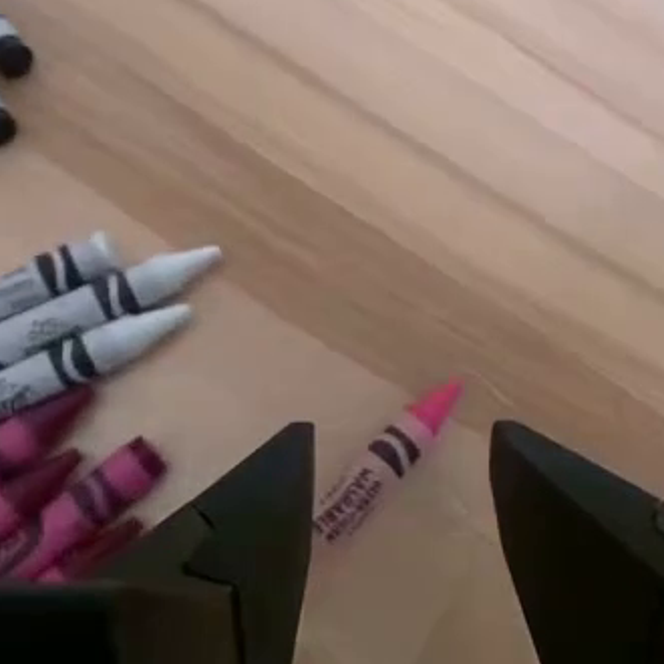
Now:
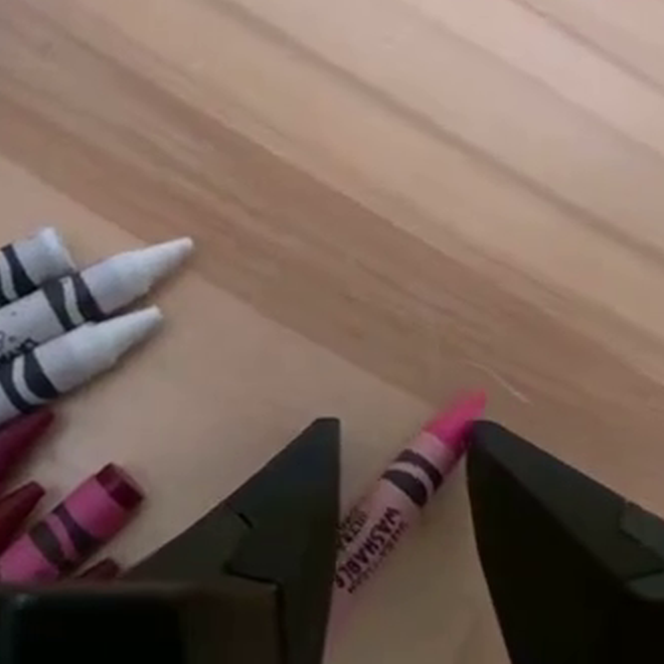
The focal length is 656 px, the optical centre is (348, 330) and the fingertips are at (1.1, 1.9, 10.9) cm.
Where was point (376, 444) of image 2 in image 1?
[368, 430]
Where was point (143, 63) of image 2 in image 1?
[186, 95]
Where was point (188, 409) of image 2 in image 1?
[208, 393]
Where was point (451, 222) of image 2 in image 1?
[454, 246]
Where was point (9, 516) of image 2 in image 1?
[52, 476]
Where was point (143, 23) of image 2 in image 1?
[188, 61]
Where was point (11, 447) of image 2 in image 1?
[56, 418]
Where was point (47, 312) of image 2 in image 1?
[93, 304]
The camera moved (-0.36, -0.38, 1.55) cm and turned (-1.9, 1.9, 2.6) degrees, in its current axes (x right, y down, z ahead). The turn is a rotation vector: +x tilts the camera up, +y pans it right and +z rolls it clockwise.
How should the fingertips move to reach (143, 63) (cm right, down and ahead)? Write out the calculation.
Match in image 1: (186, 95)
Lens distortion: small, but the shift is too small to rely on once the turn is undone
Depth by eye ≈ 12.2 cm
Right of the camera = (x - centre x) · depth / focal length = (143 - 348) · 12.2 / 656 = -3.8 cm
Down from the camera = (y - centre y) · depth / focal length = (63 - 330) · 12.2 / 656 = -5.0 cm
Offset = (right, down, depth) - fingertips = (-3.8, -5.0, 12.2) - (1.1, 1.9, 10.9) = (-4.9, -6.9, 1.3) cm
Would closing now pinch that exact spot? no
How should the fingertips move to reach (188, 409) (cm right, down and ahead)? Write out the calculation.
Match in image 1: (208, 393)
Lens distortion: small
With the camera's turn undone = (208, 393) rotated by (1.9, -1.9, -2.6) degrees = (188, 378)
Disparity in y = 378 - 409 = -31 px
Pixels from centre = 378 - 330 = 48 px
Depth = (focal length · move down - pixels from centre · move ahead) / disparity = (656 · (-0.38) - 48 · 1.55) / (-31) = (-249.28 - 74.4) / (-31) = -323.68 / (-31) = 10.4 cm
Right of the camera = (x - centre x) · depth / focal length = (188 - 348) · 10.4 / 656 = -2.5 cm
Down from the camera = (y - centre y) · depth / focal length = (409 - 330) · 10.4 / 656 = 1.3 cm
Offset = (right, down, depth) - fingertips = (-2.5, 1.3, 10.4) - (1.1, 1.9, 10.9) = (-3.6, -0.6, -0.5) cm
Would closing now pinch that exact spot? maybe
